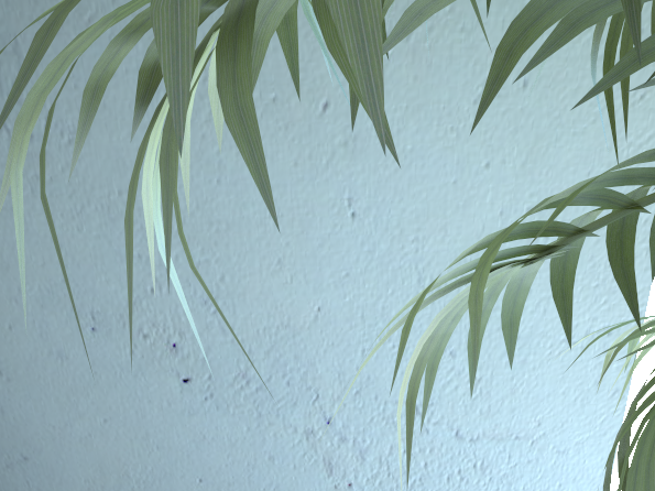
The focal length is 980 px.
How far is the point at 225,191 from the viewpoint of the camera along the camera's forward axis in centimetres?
137

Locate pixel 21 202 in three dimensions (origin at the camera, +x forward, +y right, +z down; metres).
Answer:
(0.23, -0.07, -0.01)

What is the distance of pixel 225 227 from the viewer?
55.4 inches

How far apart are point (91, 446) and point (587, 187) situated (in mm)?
1403

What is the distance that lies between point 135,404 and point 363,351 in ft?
1.26

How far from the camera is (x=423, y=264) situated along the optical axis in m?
1.42

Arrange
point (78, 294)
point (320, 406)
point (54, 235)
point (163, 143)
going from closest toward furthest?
point (54, 235), point (163, 143), point (78, 294), point (320, 406)

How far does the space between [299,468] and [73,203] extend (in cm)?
59

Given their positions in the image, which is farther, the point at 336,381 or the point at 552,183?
the point at 336,381

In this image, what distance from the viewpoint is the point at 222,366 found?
60.7 inches

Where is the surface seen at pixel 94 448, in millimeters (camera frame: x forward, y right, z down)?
(1651, -387, 339)

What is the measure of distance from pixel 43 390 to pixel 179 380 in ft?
0.72

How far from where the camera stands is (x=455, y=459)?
1.63m

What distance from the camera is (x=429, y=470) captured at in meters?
1.65

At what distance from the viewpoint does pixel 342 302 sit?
4.81 ft

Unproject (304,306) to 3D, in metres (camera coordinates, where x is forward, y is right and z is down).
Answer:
(1.48, -0.03, 0.09)

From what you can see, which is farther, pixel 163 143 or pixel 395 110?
pixel 395 110

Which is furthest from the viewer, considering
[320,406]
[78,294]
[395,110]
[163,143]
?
[320,406]

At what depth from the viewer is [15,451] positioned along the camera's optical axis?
5.45 ft

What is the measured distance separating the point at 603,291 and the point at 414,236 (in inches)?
11.9

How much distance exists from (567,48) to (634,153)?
183 millimetres

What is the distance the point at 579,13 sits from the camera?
0.30 meters

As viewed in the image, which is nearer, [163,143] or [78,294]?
[163,143]
